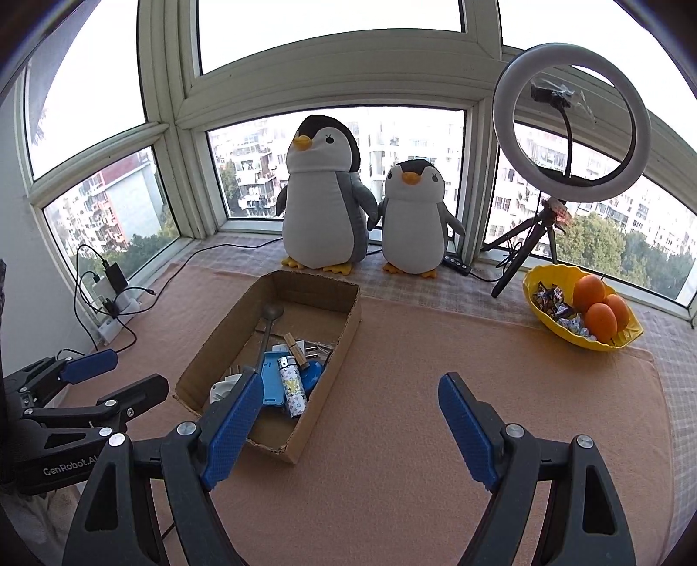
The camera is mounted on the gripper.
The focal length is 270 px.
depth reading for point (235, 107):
43 centimetres
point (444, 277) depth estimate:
50 centimetres
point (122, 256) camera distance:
50 centimetres
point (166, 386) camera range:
14 centimetres
